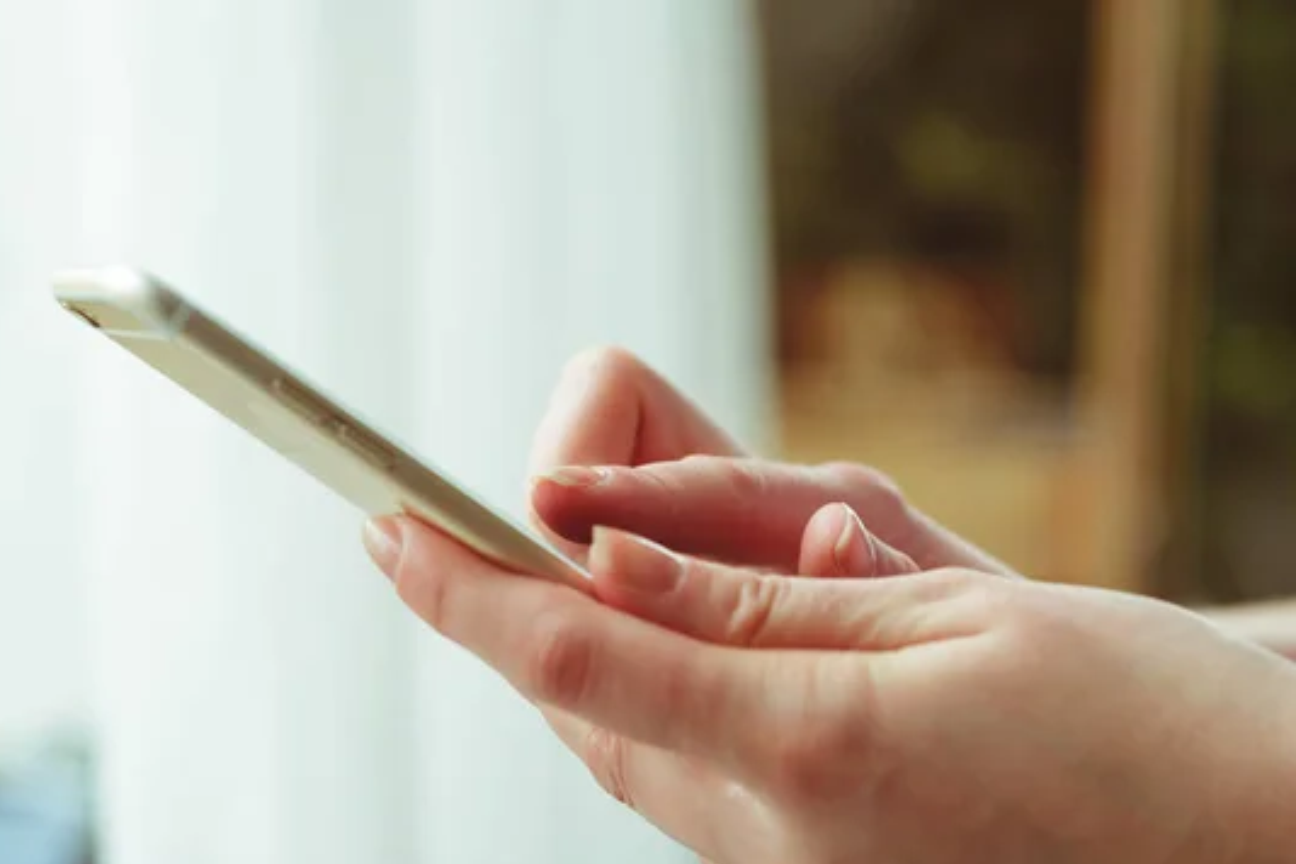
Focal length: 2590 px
the depth at the smartphone seen at (297,413)?
Roughly 44.0 centimetres.
